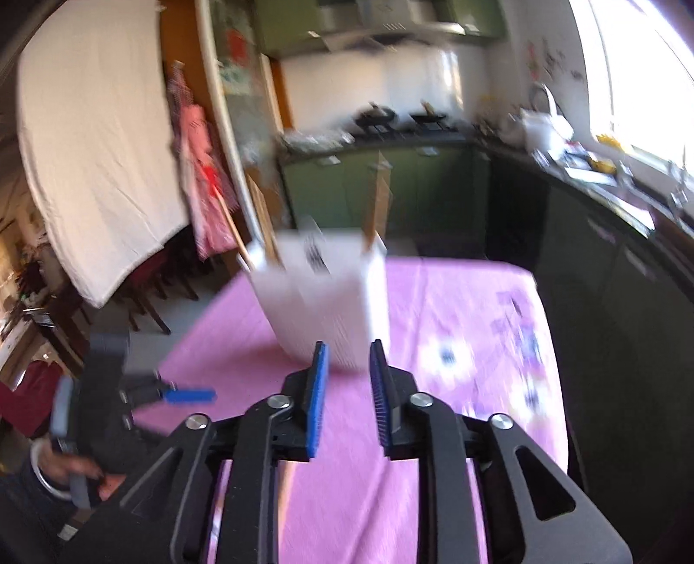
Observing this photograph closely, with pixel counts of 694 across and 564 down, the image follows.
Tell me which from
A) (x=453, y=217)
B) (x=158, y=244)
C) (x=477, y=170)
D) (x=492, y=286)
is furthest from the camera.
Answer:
(x=453, y=217)

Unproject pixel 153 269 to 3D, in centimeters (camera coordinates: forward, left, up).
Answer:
(149.9, 132.0, 11.5)

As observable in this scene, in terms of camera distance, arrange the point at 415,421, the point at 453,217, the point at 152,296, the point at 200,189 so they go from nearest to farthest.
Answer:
the point at 415,421
the point at 200,189
the point at 453,217
the point at 152,296

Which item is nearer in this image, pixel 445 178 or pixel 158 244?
pixel 158 244

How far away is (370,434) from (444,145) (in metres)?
1.722

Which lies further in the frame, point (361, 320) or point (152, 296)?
point (152, 296)

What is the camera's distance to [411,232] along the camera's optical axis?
187.9 centimetres

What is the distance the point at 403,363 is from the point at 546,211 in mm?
934

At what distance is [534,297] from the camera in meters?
0.357

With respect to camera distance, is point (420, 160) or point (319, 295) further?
point (420, 160)

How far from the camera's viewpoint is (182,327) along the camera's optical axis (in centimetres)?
161.4

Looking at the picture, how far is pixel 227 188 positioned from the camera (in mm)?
1164

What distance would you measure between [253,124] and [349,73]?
3.228 ft

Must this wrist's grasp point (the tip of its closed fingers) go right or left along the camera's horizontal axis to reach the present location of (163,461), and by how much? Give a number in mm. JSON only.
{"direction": "left", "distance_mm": 46}

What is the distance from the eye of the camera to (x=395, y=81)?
163.2 centimetres

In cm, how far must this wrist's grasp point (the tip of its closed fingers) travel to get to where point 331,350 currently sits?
18.4

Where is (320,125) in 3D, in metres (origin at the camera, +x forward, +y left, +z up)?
(1.884, 0.198, 1.307)

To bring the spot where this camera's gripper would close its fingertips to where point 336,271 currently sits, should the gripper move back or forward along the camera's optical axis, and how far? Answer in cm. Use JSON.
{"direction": "forward", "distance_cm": 9.6}

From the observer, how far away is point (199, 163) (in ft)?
3.391

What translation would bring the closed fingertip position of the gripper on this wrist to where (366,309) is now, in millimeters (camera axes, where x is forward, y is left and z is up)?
(117, -19, 15)

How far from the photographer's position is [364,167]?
1.611m

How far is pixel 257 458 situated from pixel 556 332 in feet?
3.746

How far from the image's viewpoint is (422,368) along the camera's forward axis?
12.13 inches

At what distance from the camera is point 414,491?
191 millimetres

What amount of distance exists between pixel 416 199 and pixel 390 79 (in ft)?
3.454

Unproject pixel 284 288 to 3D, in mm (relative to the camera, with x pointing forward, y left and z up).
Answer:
(263, 60, -2)

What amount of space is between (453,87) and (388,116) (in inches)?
29.86
